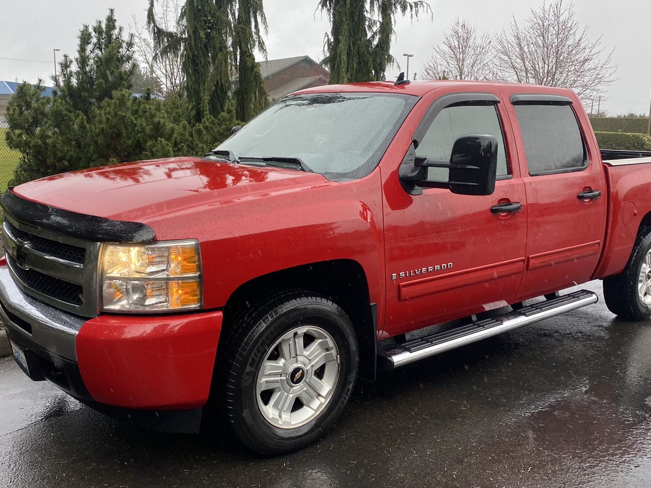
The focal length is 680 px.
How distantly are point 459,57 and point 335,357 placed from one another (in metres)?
39.6

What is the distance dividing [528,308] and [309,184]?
219 cm

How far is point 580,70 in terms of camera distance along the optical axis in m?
38.7

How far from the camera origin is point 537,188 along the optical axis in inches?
182

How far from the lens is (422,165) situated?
3815 millimetres

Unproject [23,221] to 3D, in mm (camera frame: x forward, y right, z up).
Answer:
(3451, -1517, 112)

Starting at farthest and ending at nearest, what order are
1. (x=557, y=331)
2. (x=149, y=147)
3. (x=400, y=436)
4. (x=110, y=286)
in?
(x=149, y=147), (x=557, y=331), (x=400, y=436), (x=110, y=286)

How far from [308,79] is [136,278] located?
180ft

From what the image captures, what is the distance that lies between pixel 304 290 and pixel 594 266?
9.26ft

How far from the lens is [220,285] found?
10.2 ft

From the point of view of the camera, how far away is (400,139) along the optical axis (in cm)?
394

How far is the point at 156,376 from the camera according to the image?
3013 millimetres

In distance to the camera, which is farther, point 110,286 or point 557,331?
point 557,331

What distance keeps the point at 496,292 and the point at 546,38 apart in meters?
37.9

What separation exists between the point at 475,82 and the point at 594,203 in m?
1.36

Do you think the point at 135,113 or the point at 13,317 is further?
the point at 135,113

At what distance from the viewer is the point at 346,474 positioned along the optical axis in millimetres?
3379

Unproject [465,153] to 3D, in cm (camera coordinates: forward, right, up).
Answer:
(358, 73, 47)

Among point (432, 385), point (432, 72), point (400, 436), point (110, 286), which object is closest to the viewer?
point (110, 286)

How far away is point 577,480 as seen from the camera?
334 cm

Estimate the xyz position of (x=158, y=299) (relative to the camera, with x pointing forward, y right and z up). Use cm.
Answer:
(303, -74, -24)

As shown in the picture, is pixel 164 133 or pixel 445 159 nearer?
pixel 445 159

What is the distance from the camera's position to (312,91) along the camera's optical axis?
4.94 m
